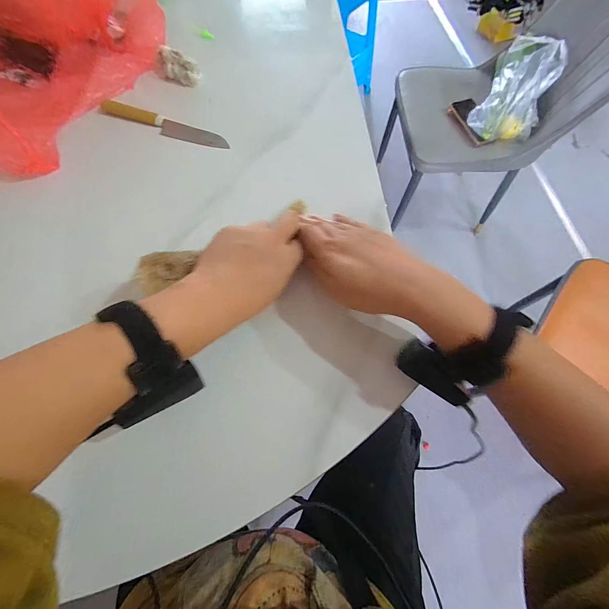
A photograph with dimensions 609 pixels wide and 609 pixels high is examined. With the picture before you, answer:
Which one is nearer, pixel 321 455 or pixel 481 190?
pixel 321 455

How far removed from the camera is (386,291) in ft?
0.819

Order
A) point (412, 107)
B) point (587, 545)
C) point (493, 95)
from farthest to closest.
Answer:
point (412, 107) → point (493, 95) → point (587, 545)

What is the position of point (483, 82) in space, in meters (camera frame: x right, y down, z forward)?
(0.578, -0.718, 0.980)

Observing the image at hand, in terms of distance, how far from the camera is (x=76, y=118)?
1.405ft

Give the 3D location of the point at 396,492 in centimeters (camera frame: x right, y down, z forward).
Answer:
(14.8, 30.3, 48.9)

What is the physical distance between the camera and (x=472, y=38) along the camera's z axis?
1716mm

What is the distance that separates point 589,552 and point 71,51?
0.830 m

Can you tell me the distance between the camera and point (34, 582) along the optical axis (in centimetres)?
16.5

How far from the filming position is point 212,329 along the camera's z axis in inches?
10.04

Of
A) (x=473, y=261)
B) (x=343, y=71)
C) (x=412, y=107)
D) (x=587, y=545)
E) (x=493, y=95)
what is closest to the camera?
(x=587, y=545)

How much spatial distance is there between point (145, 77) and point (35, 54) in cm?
16.0

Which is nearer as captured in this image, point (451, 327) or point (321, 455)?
point (451, 327)

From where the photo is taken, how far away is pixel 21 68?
43.4 cm

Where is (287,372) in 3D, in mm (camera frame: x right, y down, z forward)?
(-18, 70, 310)

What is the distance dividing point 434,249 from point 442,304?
4.006 feet

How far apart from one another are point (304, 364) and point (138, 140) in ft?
1.254

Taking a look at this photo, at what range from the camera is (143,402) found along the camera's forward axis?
245mm

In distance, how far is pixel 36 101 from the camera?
1.387 feet

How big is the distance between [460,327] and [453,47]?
2.193 m

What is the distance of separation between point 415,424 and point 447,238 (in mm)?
967

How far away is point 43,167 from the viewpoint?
1.274ft
